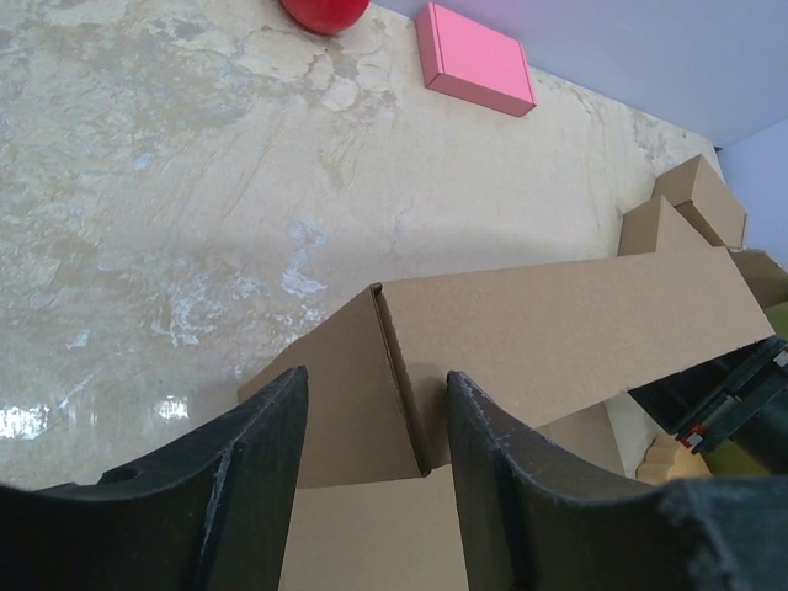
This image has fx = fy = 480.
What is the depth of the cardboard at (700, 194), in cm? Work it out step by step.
Real size ≈ 12.1 cm
Edges: (671, 170), (744, 231)
Apparent size = sqrt((744 - 671)^2 + (231 - 170)^2) = 95 px
Distance = focal length * real size / apparent size = 480 * 12.1 / 95 = 61.1 cm
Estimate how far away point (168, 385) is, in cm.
27.4
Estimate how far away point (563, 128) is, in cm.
56.7
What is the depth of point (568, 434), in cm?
43.2
